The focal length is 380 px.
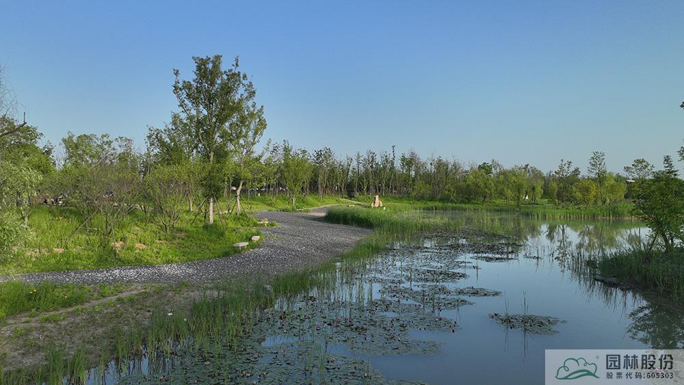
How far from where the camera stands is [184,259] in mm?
13266

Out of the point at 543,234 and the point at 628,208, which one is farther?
the point at 628,208

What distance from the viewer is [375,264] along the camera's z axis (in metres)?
14.4

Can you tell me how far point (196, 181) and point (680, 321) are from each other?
57.0ft

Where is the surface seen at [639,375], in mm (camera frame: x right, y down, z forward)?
(4758, 2917, 6020)

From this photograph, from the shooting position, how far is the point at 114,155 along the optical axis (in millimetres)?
33719

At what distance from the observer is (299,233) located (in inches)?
846

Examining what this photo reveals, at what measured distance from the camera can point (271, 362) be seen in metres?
5.96

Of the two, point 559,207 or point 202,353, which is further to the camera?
point 559,207

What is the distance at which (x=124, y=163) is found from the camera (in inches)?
810

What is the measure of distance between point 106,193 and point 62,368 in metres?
10.9

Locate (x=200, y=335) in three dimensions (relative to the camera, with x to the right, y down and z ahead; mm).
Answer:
(-2546, 2577, 6793)

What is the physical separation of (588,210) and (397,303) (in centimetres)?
3996

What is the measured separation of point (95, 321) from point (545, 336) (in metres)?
8.82

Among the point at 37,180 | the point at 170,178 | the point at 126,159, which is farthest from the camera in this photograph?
the point at 126,159

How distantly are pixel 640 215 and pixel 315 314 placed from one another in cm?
1247

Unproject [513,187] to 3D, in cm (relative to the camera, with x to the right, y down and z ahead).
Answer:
(2482, -69, 5459)

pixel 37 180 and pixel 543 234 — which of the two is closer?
pixel 37 180

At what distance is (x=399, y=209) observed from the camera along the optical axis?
42688 mm

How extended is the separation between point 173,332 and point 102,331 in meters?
1.32

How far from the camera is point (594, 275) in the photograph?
1305 centimetres

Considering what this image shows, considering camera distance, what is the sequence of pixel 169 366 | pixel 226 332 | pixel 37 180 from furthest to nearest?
pixel 37 180, pixel 226 332, pixel 169 366

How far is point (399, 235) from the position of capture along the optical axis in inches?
892
